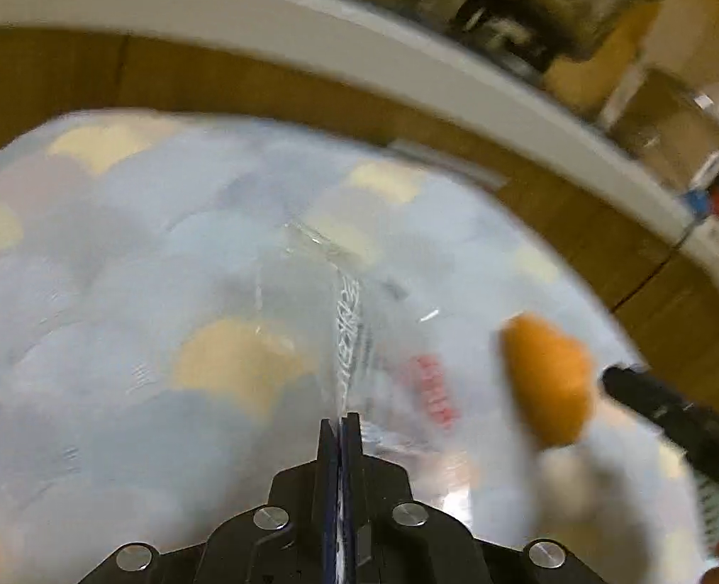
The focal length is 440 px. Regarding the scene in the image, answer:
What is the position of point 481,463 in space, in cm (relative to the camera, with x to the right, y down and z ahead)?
(6.0, 8.2, 19.4)

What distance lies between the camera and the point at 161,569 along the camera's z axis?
0.06 meters

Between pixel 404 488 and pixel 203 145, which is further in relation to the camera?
pixel 203 145

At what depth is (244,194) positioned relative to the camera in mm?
232

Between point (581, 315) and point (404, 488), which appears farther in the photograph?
point (581, 315)

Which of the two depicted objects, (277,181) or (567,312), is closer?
(277,181)

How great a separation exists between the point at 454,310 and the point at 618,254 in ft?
1.66

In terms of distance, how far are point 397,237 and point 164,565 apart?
0.24 metres

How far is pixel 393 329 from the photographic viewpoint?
22.2cm

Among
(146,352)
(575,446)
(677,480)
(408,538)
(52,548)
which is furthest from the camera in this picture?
(677,480)

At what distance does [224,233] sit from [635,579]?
0.32m

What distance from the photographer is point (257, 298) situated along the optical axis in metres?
0.20

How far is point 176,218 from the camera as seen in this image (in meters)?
0.20

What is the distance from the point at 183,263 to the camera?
18.8 centimetres

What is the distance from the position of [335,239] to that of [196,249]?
0.265ft

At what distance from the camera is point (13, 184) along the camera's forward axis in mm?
161

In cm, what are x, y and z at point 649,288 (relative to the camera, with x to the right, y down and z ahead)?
(58.8, -1.7, 74.4)

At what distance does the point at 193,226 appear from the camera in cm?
20.3

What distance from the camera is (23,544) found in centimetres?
8.8

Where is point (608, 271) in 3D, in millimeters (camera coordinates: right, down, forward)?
(416, -40, 644)

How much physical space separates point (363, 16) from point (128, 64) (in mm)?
173

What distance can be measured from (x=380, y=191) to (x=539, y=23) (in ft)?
1.54

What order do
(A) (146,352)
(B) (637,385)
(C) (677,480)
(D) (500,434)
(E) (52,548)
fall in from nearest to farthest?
(E) (52,548), (A) (146,352), (B) (637,385), (D) (500,434), (C) (677,480)
